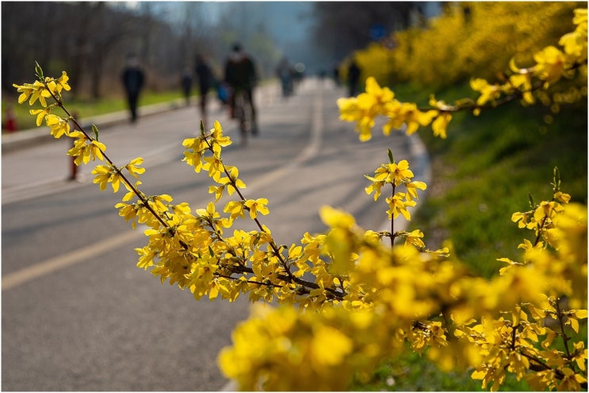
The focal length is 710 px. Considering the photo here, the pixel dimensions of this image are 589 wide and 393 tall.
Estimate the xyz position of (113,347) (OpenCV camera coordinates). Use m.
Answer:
(-1.20, 1.00, 4.72)

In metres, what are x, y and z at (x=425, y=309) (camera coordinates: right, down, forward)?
(0.19, 0.16, 1.04)

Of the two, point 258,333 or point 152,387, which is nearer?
point 258,333

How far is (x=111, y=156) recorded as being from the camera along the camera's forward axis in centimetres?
1309

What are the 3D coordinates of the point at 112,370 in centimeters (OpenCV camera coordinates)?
(-112, 107, 439)

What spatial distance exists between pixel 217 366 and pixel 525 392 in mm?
1867

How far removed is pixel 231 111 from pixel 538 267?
17068 millimetres

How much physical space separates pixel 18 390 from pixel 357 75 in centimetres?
2719

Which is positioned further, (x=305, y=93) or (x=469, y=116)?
(x=305, y=93)

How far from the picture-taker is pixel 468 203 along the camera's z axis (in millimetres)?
7414

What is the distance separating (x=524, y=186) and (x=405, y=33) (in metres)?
22.5

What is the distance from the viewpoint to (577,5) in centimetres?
830

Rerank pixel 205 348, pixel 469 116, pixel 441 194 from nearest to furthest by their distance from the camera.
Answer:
pixel 205 348 < pixel 441 194 < pixel 469 116

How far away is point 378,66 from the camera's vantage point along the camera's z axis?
32.2m

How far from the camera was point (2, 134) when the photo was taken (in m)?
15.3

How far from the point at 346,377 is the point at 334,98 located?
1445 inches

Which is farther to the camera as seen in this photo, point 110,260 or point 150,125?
point 150,125

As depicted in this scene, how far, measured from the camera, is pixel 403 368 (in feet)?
13.4

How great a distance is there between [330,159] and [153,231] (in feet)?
34.8

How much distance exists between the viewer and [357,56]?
41031mm

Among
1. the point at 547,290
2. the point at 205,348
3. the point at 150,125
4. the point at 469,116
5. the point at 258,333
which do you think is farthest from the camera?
the point at 150,125

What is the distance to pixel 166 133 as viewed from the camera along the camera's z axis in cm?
1742

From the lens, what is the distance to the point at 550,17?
8836 mm
